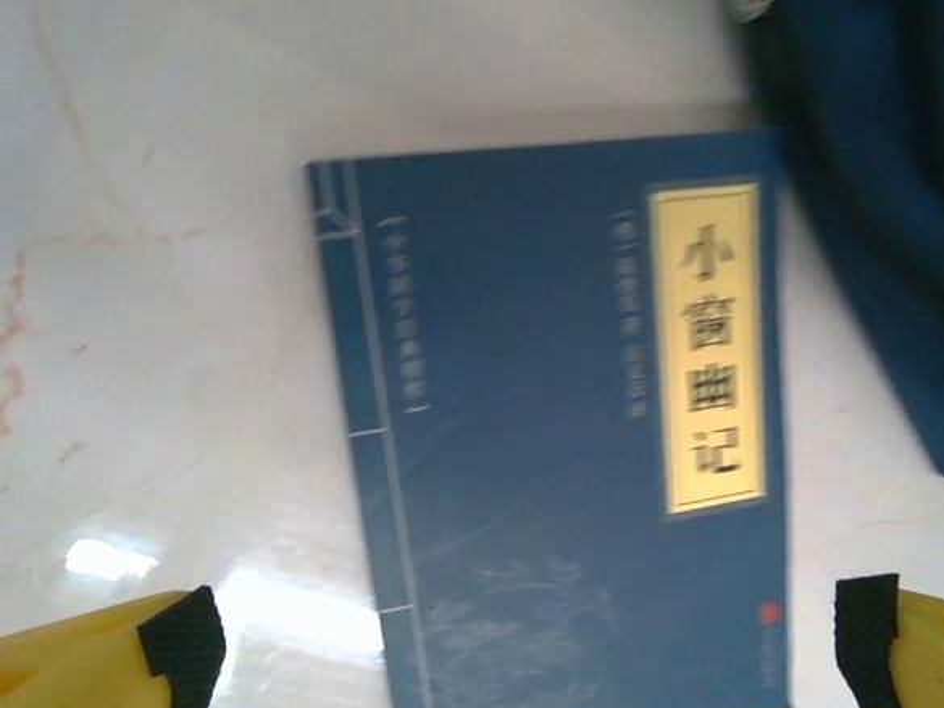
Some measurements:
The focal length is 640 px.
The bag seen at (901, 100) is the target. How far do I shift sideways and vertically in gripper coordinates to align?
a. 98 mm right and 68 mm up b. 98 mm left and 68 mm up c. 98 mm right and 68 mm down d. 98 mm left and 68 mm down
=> a. 98 mm right and 68 mm up
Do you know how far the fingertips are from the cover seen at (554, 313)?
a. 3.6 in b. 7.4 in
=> a. 3.6 in
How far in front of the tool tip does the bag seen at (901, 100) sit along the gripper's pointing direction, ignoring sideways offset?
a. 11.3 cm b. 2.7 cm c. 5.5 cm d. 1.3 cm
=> a. 11.3 cm
